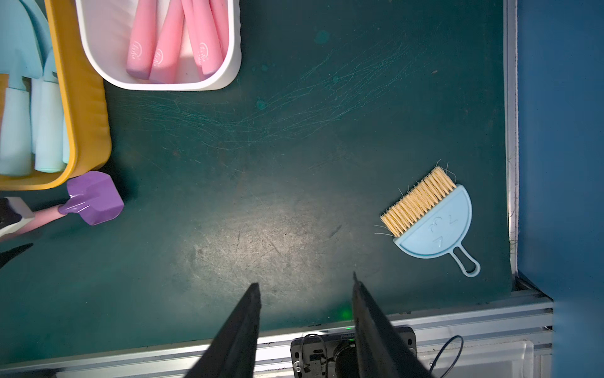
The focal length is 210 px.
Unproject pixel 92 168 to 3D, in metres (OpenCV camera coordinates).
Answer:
(-0.285, -0.013, 0.288)

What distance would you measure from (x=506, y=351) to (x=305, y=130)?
46.7 cm

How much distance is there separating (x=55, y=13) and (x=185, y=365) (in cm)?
47.7

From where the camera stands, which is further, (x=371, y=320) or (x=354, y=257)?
(x=354, y=257)

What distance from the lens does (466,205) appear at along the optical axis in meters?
0.308

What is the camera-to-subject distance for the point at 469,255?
0.323 metres

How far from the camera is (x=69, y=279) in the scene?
1.100 ft

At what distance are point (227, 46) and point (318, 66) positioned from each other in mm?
118

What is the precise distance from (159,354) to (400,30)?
59.0cm

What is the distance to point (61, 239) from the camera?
0.326 meters

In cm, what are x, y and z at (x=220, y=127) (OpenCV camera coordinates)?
(-11.5, -6.8, 30.0)

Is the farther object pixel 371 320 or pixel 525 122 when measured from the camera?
pixel 525 122

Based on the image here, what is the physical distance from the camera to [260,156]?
0.306 m

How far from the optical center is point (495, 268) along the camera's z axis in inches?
12.93

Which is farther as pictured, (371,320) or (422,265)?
(422,265)

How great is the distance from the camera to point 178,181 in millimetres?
312

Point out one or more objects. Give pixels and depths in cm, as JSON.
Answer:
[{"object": "blue brush", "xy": [434, 226], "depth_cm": 31.3}]

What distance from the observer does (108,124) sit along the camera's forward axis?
298mm
